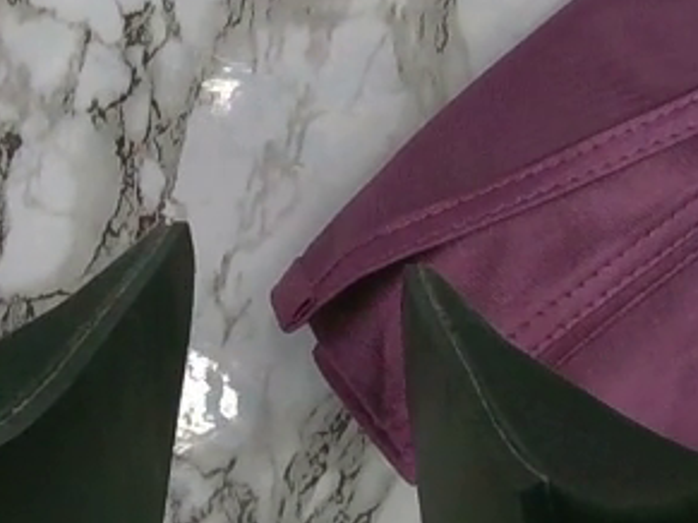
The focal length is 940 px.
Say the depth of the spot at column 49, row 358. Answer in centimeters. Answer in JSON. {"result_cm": 10.2}
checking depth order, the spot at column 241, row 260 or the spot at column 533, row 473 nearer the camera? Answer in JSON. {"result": "spot at column 533, row 473"}
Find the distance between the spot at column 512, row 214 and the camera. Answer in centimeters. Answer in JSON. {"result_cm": 17.2}
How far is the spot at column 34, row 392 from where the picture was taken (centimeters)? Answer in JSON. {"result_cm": 9.3}
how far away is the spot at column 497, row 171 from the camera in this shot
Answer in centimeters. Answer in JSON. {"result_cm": 16.9}
